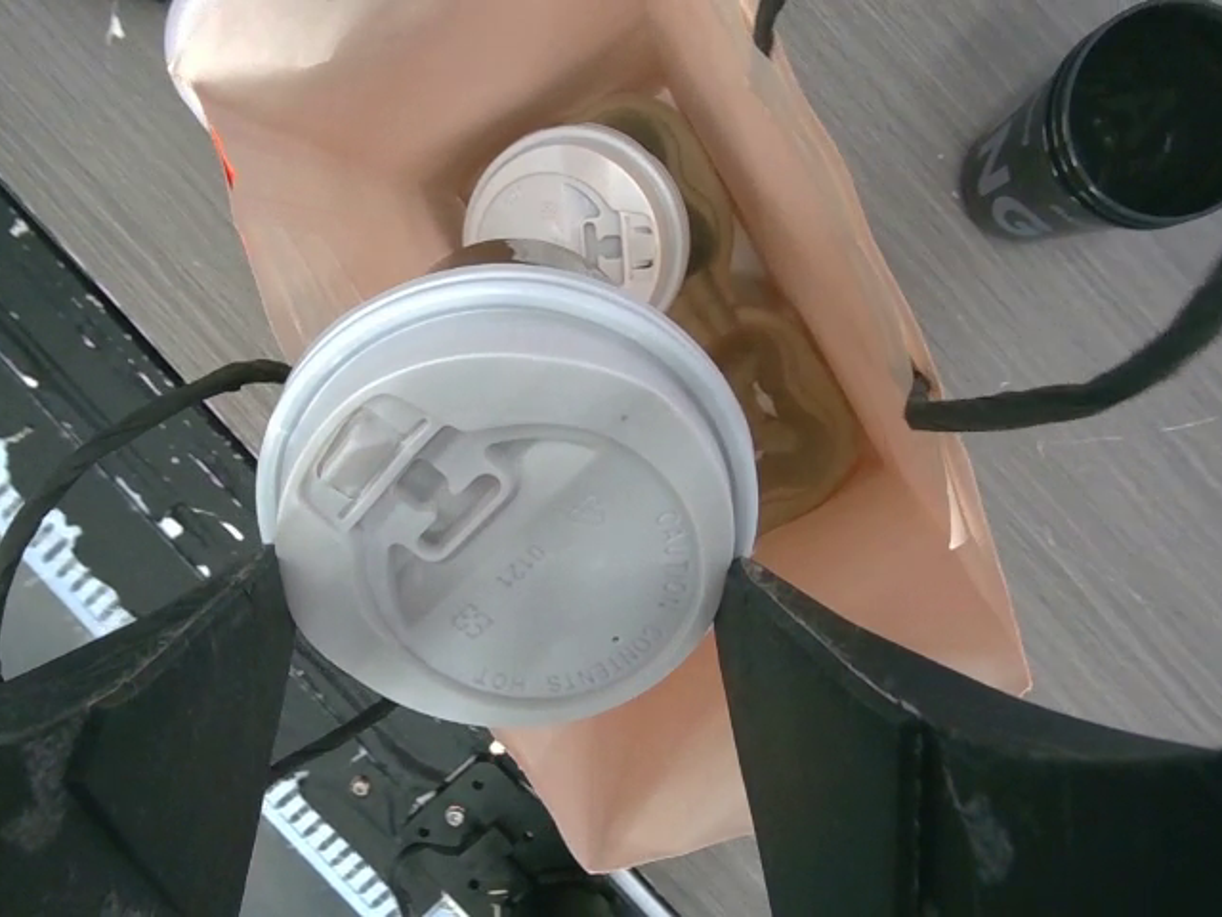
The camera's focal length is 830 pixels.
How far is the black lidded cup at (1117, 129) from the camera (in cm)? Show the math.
Actual size ≈ 8.7 cm
Endpoints: (1058, 68), (1201, 214)
Size in pixels = √((1201 - 1058)² + (214 - 68)²) = 204 px
Depth = focal length × actual size / size in pixels = 830 × 8.7 / 204 = 35.4 cm
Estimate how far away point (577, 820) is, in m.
0.201
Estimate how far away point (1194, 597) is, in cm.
44.9
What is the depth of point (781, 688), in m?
0.109
